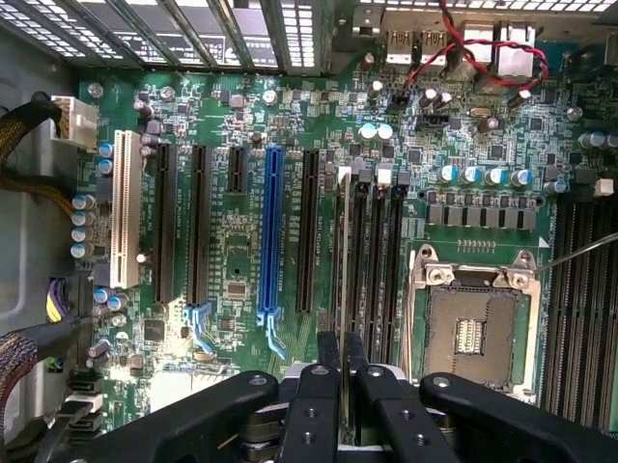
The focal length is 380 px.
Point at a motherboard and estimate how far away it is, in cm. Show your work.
Position in the image: (284, 209)
Edge pixels: (71, 251), (554, 222)
Size in the image = √((554 - 71)² + (251 - 222)²) = 484 px
Real size ≈ 27.0 cm
Depth = focal length · real size / size in the image = 380 · 27.0 / 484 = 21.2 cm
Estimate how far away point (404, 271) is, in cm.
21.3
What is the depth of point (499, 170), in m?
0.20
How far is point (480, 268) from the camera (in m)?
0.21
